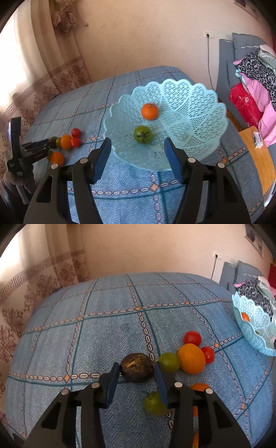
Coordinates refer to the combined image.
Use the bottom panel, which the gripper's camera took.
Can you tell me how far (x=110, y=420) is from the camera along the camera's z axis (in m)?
0.091

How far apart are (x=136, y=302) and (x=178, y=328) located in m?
0.112

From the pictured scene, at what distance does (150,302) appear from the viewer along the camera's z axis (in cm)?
23.0

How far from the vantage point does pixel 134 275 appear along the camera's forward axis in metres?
0.369

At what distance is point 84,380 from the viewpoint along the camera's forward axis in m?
0.118

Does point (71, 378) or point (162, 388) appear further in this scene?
point (71, 378)

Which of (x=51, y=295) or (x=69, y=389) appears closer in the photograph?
(x=69, y=389)

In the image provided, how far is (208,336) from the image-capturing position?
0.542ft

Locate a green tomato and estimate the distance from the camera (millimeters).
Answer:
(153, 404), 88 millimeters

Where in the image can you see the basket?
(255, 327)

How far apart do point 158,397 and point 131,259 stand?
1.093 m

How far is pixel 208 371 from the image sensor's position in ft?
0.412

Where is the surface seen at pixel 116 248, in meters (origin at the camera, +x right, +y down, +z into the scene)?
(-0.187, -0.827, 0.703)

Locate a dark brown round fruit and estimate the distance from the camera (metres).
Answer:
(136, 368), 0.113 metres

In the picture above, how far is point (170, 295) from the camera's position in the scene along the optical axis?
9.95 inches

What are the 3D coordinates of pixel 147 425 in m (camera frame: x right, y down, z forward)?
(0.012, 0.100, 0.089)

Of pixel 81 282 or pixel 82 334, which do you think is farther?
pixel 81 282

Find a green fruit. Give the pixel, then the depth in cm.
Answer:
(169, 363), 11.6 cm

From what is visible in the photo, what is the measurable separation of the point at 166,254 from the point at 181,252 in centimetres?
17.7

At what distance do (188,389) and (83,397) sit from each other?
79mm

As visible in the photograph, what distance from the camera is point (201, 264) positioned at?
86.4 centimetres
